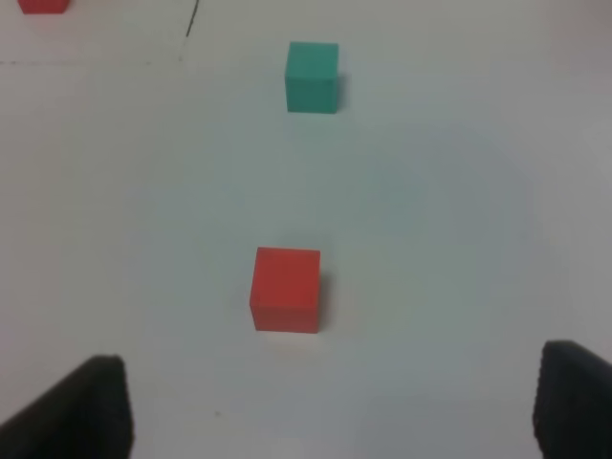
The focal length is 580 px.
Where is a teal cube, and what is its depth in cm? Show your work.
Pixel: (313, 77)
Edges: (312, 42), (312, 112)
Size in the image = 112 − 42 = 70 px
Physical size ≈ 5.5 cm
Distance from the camera = focal length × physical size / size in the image = 580 × 5.5 / 70 = 45.6 cm
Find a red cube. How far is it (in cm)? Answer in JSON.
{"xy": [285, 290], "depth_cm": 35.3}
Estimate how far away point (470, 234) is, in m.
0.421
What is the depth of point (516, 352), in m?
0.370
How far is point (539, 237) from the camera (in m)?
0.419
